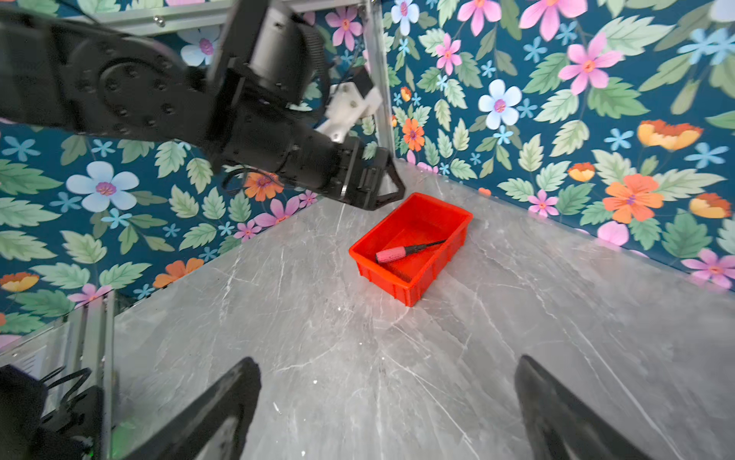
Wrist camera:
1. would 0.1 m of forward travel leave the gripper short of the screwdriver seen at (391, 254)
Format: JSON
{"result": true}
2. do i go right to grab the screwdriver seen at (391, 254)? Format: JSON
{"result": true}
